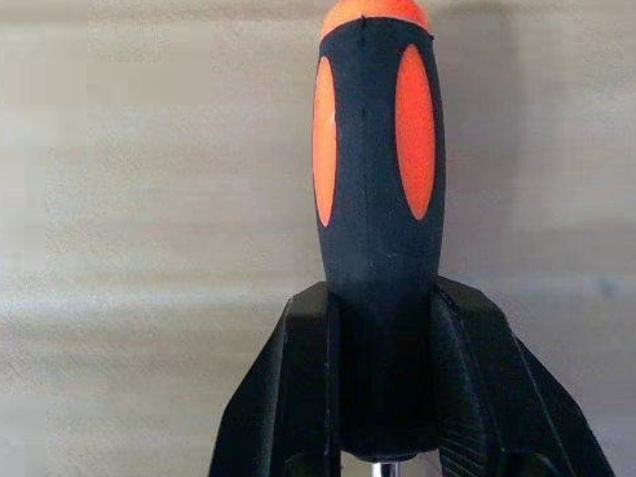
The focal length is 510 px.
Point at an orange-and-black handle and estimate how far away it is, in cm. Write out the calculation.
Position in the image: (376, 126)
Endpoints: (318, 224), (441, 224)
Size in the image = 441 − 318 = 123 px
True size ≈ 2.2 cm
Distance = focal length × true size / size in the image = 510 × 2.2 / 123 = 9.1 cm
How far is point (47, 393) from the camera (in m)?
0.11
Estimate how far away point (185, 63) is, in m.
0.12
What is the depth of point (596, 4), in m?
0.12
